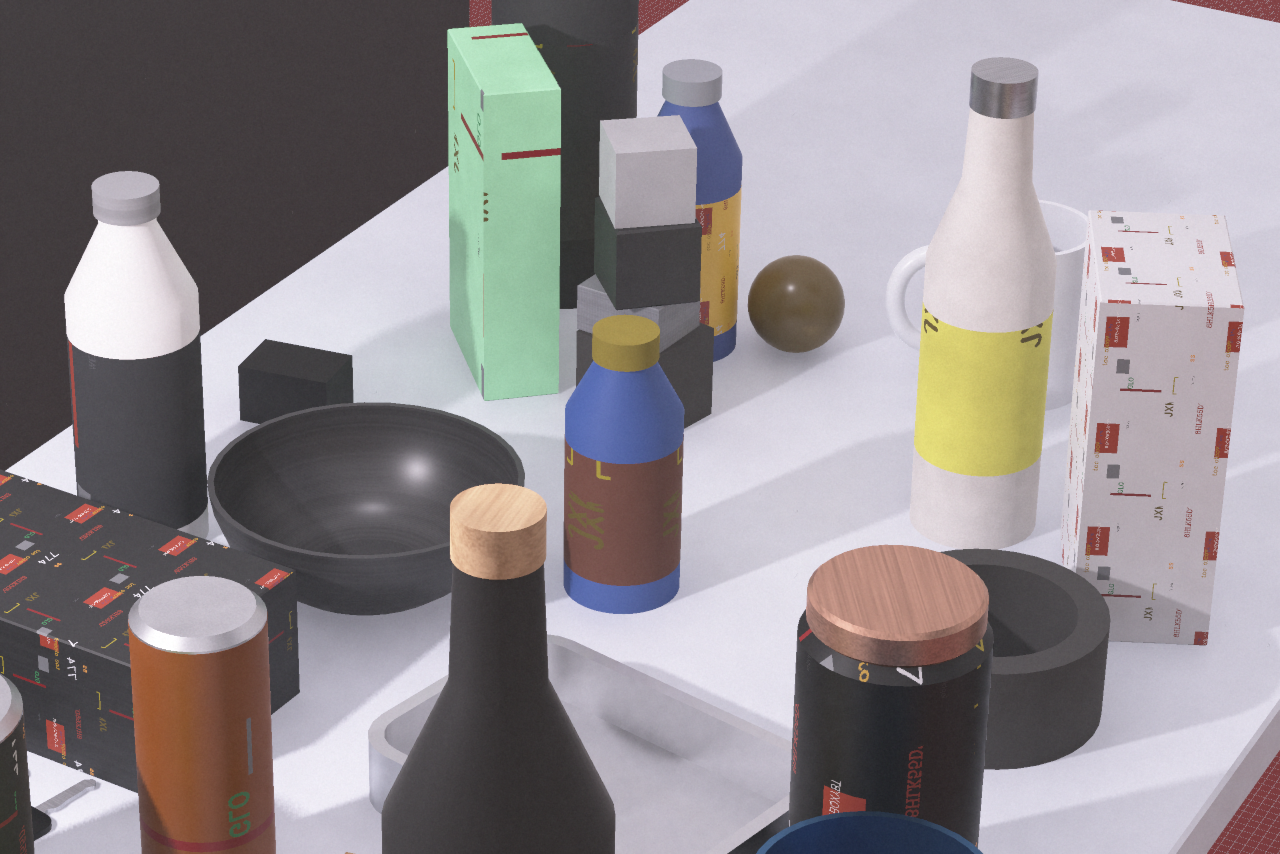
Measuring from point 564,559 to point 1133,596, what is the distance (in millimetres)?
258

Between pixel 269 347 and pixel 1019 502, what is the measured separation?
1.262ft

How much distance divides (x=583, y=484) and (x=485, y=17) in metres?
2.901

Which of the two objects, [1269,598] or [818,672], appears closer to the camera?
[818,672]

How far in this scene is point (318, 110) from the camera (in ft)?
7.980

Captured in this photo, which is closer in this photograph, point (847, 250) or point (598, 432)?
point (598, 432)

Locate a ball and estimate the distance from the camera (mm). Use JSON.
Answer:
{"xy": [796, 303], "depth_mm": 1828}

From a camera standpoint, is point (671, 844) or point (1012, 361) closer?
point (671, 844)

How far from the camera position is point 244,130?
2355 millimetres

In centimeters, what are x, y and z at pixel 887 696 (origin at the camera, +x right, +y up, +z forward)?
(9.3, -10.1, 134.3)

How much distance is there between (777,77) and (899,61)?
81 millimetres

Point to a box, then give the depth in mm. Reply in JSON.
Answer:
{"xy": [504, 210], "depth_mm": 1758}

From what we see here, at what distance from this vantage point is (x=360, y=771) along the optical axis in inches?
59.69

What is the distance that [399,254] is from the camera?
1.952 m

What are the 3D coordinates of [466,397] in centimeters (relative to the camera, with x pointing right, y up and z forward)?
(-8.7, 1.5, 181.0)

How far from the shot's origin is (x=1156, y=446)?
1.568 metres

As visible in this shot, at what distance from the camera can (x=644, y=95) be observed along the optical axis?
214.8cm

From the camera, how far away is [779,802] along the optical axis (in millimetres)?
1448

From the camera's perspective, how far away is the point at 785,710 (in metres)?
1.563
